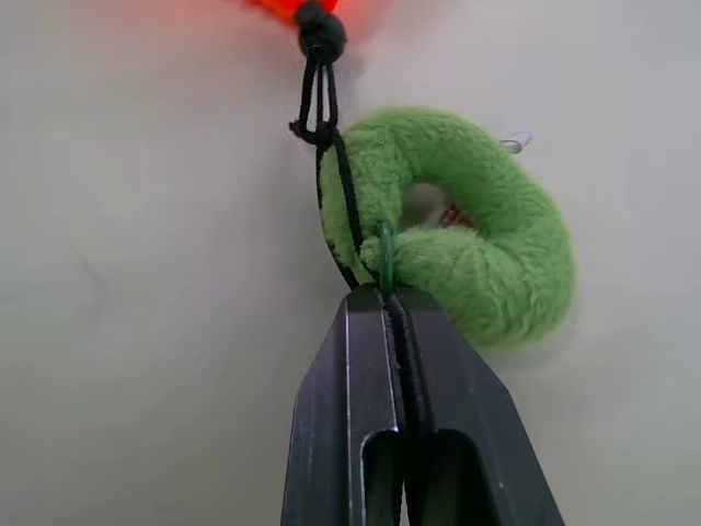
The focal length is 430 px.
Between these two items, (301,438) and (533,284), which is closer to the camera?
(301,438)

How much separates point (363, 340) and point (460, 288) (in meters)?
0.036

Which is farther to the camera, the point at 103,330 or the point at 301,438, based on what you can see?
the point at 103,330

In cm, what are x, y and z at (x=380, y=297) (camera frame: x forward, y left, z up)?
(8.6, -0.6, -0.7)

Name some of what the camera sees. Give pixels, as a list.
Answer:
- black cord (328, 133)

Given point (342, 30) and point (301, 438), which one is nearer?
point (301, 438)

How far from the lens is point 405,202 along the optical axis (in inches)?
4.86

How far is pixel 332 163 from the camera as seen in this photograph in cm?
10.5

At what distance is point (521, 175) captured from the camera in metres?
0.111

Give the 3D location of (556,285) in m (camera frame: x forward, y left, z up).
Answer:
(0.101, -0.049, -0.006)

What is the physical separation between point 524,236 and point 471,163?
0.074 feet

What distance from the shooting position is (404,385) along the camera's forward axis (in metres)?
0.066

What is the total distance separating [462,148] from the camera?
11.0cm

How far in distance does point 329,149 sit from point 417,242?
3.2 centimetres

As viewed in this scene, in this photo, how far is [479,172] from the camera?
11.0 centimetres

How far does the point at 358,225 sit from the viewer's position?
100mm

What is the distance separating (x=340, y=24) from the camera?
135 mm
